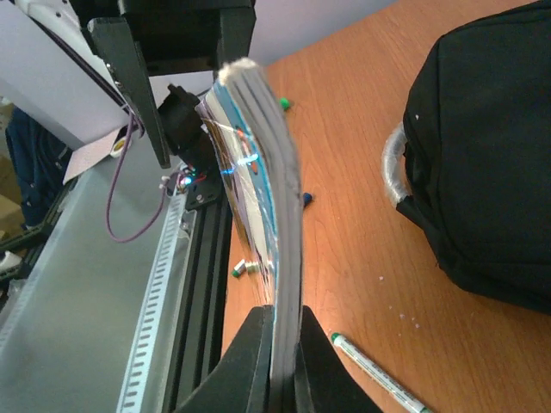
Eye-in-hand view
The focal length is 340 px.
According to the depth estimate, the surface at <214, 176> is 573 mm from the camera.
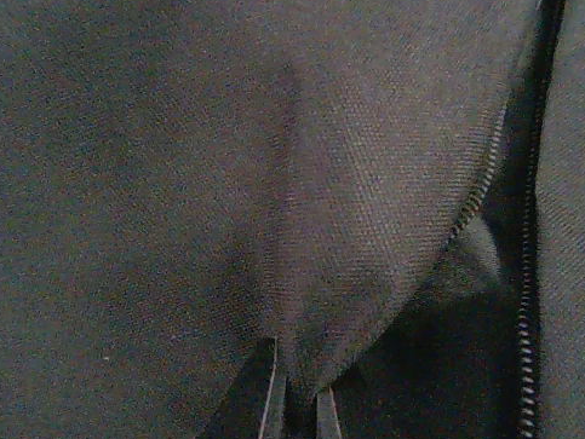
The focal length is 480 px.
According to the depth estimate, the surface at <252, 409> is 66 mm from the camera.
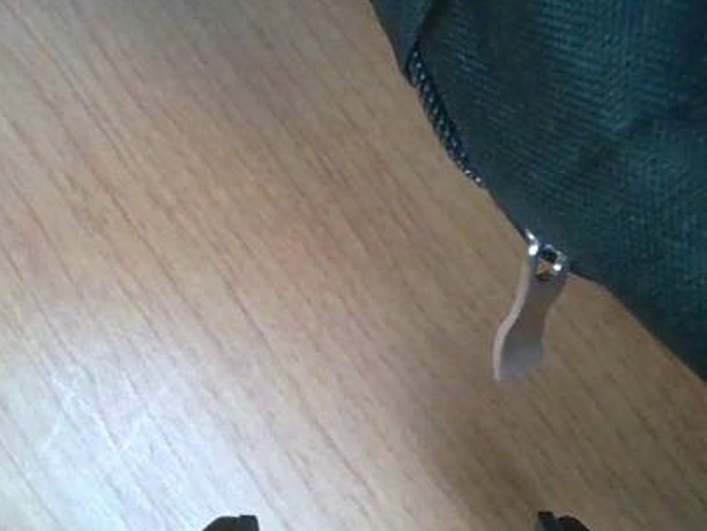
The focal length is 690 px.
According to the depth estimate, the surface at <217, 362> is 149 mm from the camera.
